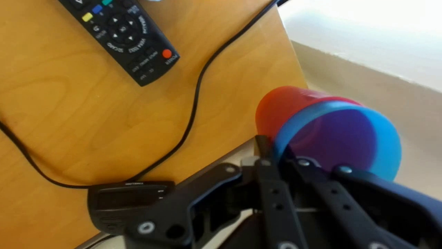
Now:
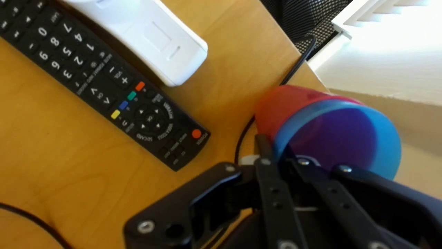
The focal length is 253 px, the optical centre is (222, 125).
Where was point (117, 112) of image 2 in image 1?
[89, 15]
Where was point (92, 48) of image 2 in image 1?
out of view
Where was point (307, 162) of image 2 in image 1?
on the gripper
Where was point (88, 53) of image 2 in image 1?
out of view
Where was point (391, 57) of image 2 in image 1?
[345, 20]
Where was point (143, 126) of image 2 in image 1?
[115, 35]
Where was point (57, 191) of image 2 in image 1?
[13, 88]
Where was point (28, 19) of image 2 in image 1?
out of view
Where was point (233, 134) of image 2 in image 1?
[199, 61]
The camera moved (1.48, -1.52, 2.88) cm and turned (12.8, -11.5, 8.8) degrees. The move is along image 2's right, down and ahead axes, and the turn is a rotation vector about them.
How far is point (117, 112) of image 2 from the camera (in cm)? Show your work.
Same point in image 1: (89, 15)
Lens distortion: small
With the camera's turn undone = (89, 15) rotated by (-12.8, 11.5, -8.8) degrees = (145, 98)
Disparity in x = 145 − 117 = 28 px
Pixels from centre = 145 − 222 = -77 px
Depth = (focal length × move right − pixels from centre × move ahead) / disparity = (253 × 1.48 − (-77) × 2.88) / 28 = (374.44 − (-221.76)) / 28 = 596.2 / 28 = 21.3 cm
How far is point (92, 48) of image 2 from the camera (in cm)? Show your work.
Same point in image 1: out of view, so can't triangulate
Depth ≈ 19.8 cm
